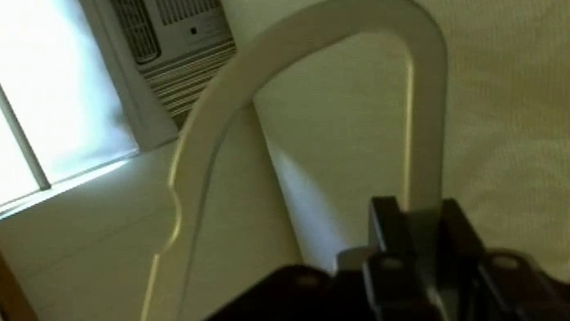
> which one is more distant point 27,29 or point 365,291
Point 27,29.
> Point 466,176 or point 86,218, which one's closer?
Point 466,176.
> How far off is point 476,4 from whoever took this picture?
70.2 cm.
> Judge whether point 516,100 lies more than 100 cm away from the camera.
No.
